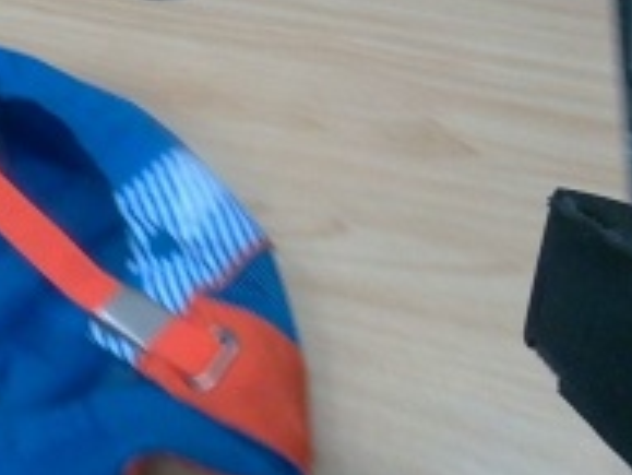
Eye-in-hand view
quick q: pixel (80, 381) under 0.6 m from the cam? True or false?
True.

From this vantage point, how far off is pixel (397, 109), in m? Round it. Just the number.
0.35

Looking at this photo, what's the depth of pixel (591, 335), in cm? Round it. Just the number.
9

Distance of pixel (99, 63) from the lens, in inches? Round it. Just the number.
14

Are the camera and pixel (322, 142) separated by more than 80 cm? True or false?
False.

